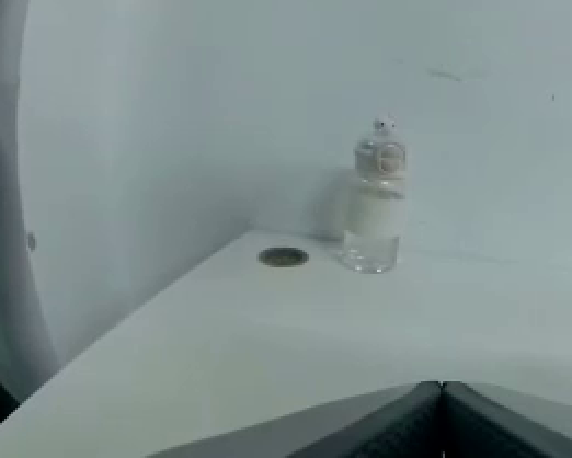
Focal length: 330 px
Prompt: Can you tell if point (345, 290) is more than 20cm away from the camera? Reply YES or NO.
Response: YES

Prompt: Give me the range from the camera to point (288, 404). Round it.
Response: Approx. 23cm

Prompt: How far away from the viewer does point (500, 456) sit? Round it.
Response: Approx. 6cm

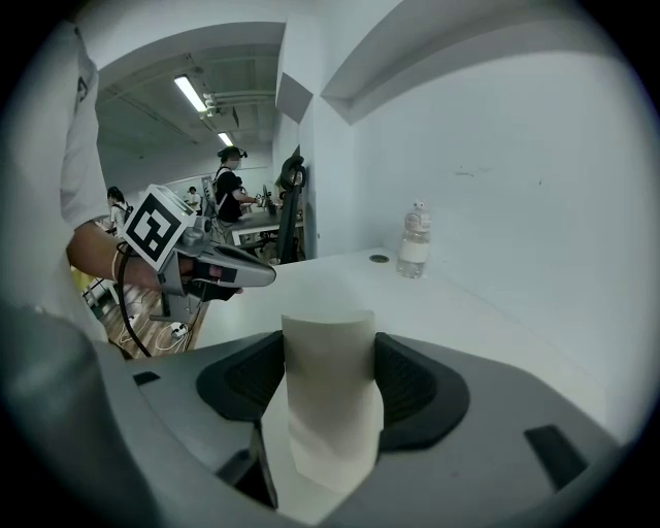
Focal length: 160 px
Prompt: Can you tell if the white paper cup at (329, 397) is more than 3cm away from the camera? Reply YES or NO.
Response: YES

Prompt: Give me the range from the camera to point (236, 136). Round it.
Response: Approx. 360cm

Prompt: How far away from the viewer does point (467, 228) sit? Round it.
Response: Approx. 29cm

